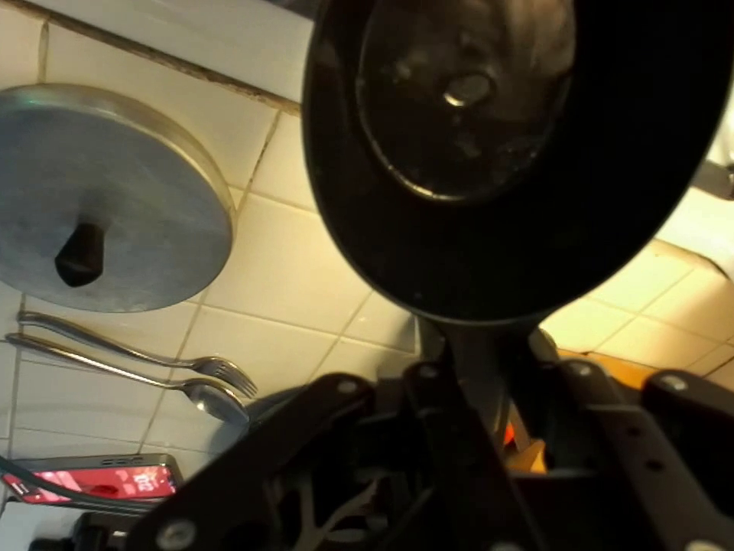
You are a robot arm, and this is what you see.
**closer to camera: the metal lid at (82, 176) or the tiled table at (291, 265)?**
the metal lid

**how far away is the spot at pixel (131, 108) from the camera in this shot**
0.284 metres

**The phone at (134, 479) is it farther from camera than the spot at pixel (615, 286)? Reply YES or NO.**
YES

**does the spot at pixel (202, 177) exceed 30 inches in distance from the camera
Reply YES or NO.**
NO

